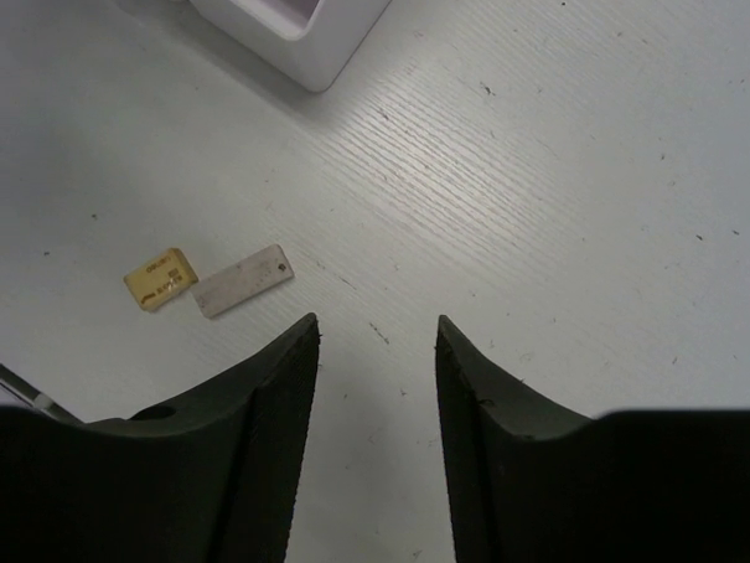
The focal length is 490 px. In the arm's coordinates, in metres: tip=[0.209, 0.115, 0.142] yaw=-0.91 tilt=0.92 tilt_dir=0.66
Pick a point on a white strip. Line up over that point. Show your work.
White strip: pixel (263, 270)
Spot straight below the gripper: (384, 308)
Error right in the image ≈ -0.067 m
Error up in the image ≈ 0.020 m
Image right, in the arm's axes = (cos(yaw), sin(yaw)) = (cos(-0.91), sin(-0.91)) = (0.614, -0.790)
Image up, in the arm's axes = (-sin(yaw), cos(yaw)) = (0.790, 0.614)
Move = error right × image right + error up × image up = -0.067 × (0.614, -0.790) + 0.020 × (0.790, 0.614) = (-0.025, 0.065) m
Goal = tip + move = (0.209, 0.115) + (-0.025, 0.065) = (0.184, 0.180) m
Length of the move = √((-0.025)² + 0.065²) = 0.070 m
Lined up already (within 0.02 m)? 0.070 ≥ 0.02, so no
